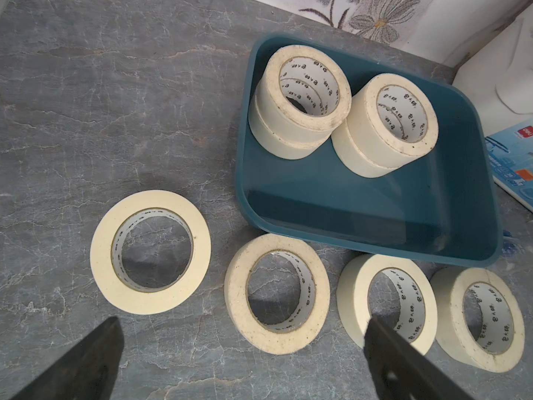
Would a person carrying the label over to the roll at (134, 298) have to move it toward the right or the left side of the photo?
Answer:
left
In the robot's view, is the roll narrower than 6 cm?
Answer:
no
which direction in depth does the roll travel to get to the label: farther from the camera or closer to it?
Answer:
farther
